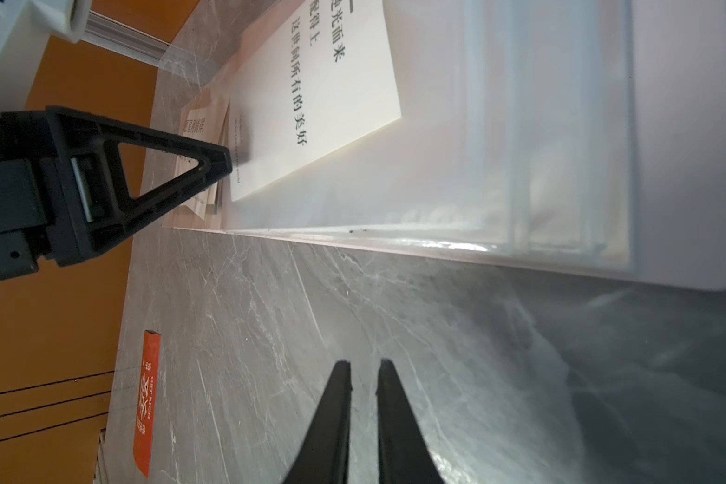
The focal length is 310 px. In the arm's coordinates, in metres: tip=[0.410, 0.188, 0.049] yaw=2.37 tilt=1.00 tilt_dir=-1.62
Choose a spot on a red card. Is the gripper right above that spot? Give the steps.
Red card: at (150, 339)
Going straight down, the gripper lands at: (432, 356)
Gap right in the image ~ -0.439 m
Gap up in the image ~ -0.055 m (measured in the arm's xy plane; from this camera angle, the point appears above the landing spot)
Image right, in the arm's axes = (cos(yaw), sin(yaw)) = (cos(2.37), sin(2.37)) = (-0.717, 0.697)
Image up, in the arm's axes = (-sin(yaw), cos(yaw)) = (-0.697, -0.717)
Move = gap right * image right + gap up * image up = -0.439 * (-0.717, 0.697) + (-0.055) * (-0.697, -0.717) = (0.353, -0.267) m
New position = tip + move = (0.410, 0.188) + (0.353, -0.267) = (0.763, -0.079) m
Length of the move = sqrt(0.353**2 + (-0.267)**2) = 0.443 m
Lined up (within 0.02 m)? 0.443 >= 0.02, so no
